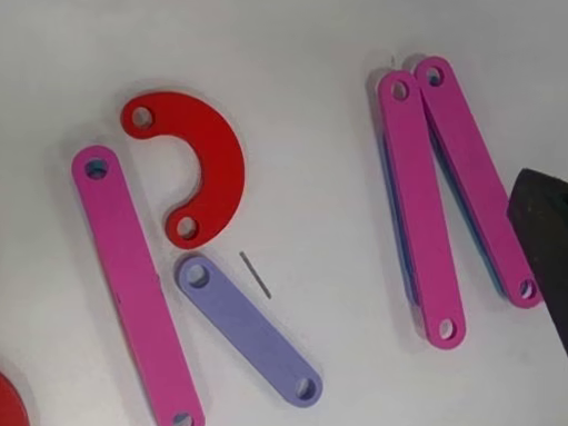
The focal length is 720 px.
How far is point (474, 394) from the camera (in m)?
0.348
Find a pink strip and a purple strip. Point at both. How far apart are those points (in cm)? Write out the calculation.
Pink strip: at (137, 290), depth: about 29.9 cm
Purple strip: at (248, 328), depth: about 31.5 cm
Difference across the image: about 5.1 cm
Depth difference = 31.5 - 29.9 = 1.6 cm
Straight-line distance = sqrt(difference across the image^2 + depth difference^2) = sqrt(5.1^2 + 1.6^2) = 5.3 cm
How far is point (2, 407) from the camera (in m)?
0.287
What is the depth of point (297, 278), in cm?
32.6
